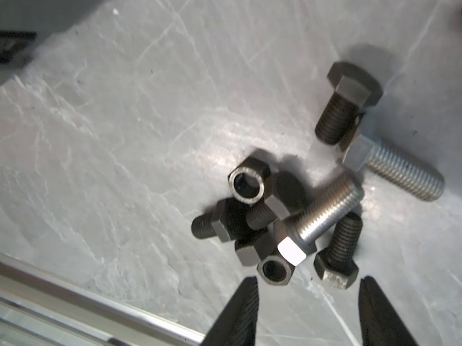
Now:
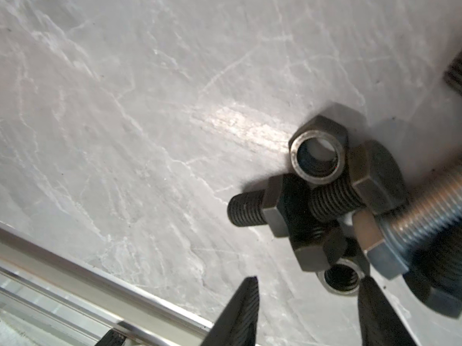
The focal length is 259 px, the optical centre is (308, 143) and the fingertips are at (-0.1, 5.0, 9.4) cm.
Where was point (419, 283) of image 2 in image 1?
[318, 266]
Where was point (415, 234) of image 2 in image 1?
[309, 232]
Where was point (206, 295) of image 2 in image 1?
[181, 302]
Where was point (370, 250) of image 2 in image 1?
[280, 245]
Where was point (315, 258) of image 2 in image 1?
[251, 256]
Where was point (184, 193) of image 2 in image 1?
[161, 218]
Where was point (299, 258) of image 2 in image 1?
[239, 257]
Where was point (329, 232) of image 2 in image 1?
[259, 237]
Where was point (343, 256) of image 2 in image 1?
[272, 253]
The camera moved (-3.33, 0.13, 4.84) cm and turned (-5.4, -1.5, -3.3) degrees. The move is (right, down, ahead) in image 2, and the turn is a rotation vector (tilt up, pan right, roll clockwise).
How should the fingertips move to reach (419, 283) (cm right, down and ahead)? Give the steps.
In image 1: (318, 266)
Lens distortion: small
Corrected for the turn = (318, 266) rotated by (5.4, 1.5, 3.3) degrees = (318, 238)
Disparity in x = 318 - 419 = -101 px
Pixels from centre = 318 - 308 = 10 px
Depth = (focal length * move right - pixels from centre * move ahead) / disparity = (259 * (-3.33) - 10 * 4.84) / (-101) = (-862.47 - 48.4) / (-101) = -910.87 / (-101) = 9.0 cm
Right of the camera ~ 3.9 cm
Down from the camera ~ 4.6 cm
From the fingertips = (right, down, depth) - fingertips = (3.9, 4.6, 9.0) - (-0.1, 5.0, 9.4) = (4.0, -0.4, -0.4) cm
Between the fingers? maybe
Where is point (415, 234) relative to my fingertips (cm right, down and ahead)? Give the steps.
In image 1: (309, 232)
Lens distortion: small
Corrected for the turn = (309, 232) rotated by (5.4, 1.5, 3.3) degrees = (311, 206)
Disparity in x = 311 - 415 = -104 px
Pixels from centre = 311 - 308 = 3 px
Depth = (focal length * move right - pixels from centre * move ahead) / disparity = (259 * (-3.33) - 3 * 4.84) / (-104) = (-862.47 - 14.52) / (-104) = -876.99 / (-104) = 8.4 cm
Right of the camera ~ 3.5 cm
Down from the camera ~ 2.8 cm
From the fingertips = (right, down, depth) - fingertips = (3.5, 2.8, 8.4) - (-0.1, 5.0, 9.4) = (3.6, -2.2, -1.0) cm
Between the fingers? no
